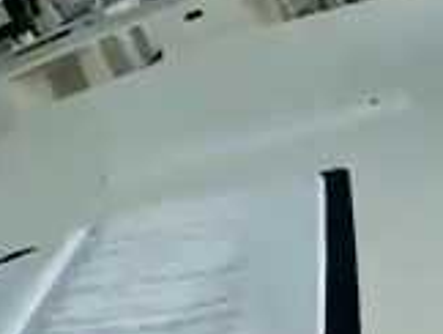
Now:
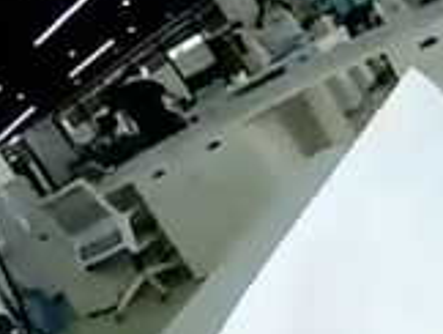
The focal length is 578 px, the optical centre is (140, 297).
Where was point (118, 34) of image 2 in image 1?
out of view
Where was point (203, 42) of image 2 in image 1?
[2, 0]
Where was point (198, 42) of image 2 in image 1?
out of view
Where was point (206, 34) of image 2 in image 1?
out of view
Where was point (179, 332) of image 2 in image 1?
out of view
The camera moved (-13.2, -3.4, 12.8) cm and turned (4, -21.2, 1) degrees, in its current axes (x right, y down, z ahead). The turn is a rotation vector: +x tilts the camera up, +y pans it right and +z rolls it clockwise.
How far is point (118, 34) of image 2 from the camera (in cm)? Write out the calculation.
Same point in image 1: out of view, so can't triangulate
Depth by eye ≈ 547.0 cm
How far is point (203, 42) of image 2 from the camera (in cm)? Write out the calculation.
Same point in image 1: (2, 0)
Lens distortion: too large to triangulate
Depth by eye ≈ 541.3 cm
